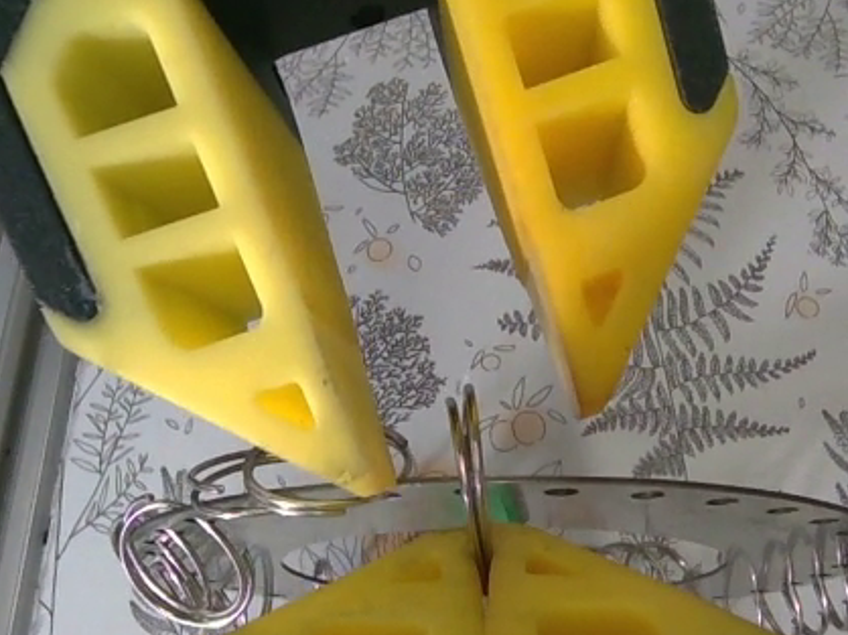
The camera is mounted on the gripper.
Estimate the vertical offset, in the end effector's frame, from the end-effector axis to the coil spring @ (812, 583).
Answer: Down 9.6 centimeters
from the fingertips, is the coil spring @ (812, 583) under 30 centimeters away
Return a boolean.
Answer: True
